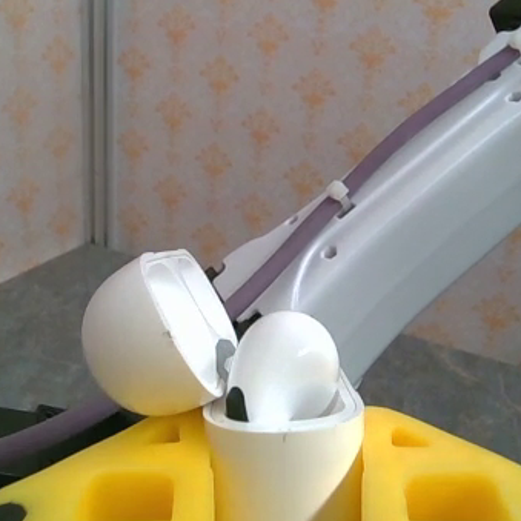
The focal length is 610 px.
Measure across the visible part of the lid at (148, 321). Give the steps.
Real span ≈ 2.0 cm
Edges: (122, 268), (192, 408)
Span in pixels = sqrt((192 - 122)^2 + (408 - 268)^2) = 157 px
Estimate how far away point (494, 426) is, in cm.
61.2
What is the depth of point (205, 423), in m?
0.074
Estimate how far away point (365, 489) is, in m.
0.067
